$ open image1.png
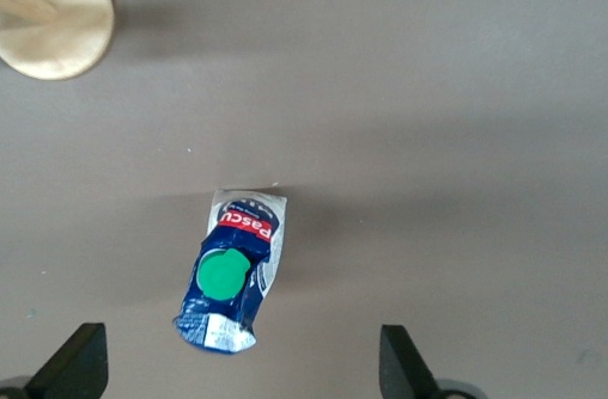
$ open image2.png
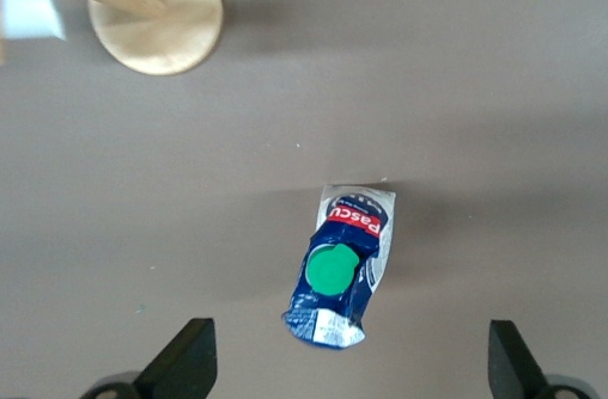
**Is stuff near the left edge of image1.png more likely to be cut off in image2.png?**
No.

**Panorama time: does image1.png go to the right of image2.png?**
Yes.

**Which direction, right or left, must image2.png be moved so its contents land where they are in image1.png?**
Left.

